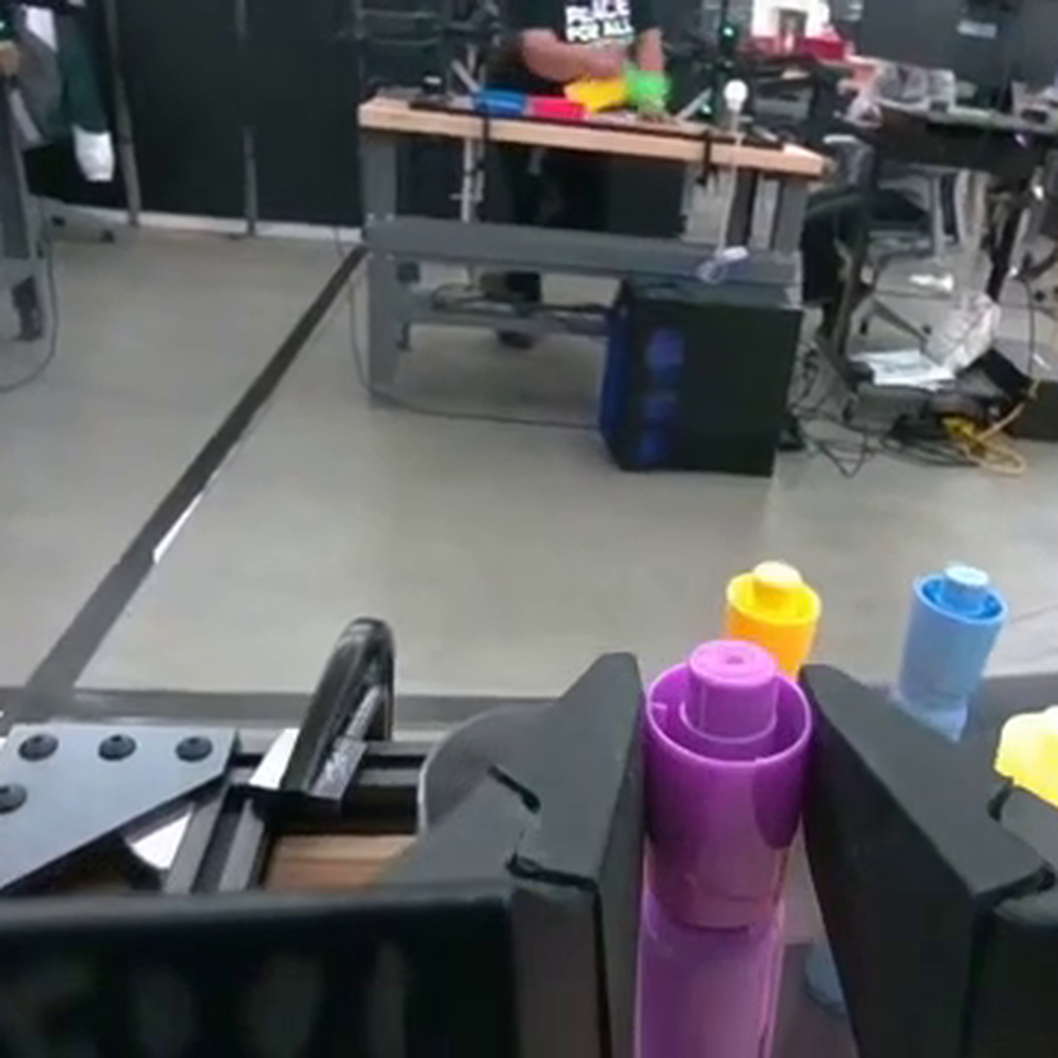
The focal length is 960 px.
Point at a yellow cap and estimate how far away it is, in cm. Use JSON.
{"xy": [1056, 762], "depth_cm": 15.1}
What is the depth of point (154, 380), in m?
2.818
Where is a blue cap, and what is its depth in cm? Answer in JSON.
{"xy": [956, 601], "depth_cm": 19.5}
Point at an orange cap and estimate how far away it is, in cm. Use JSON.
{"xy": [771, 615], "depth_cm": 18.5}
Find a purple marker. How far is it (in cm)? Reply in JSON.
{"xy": [724, 792], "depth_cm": 9.3}
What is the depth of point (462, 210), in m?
2.632
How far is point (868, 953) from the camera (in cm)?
7.9
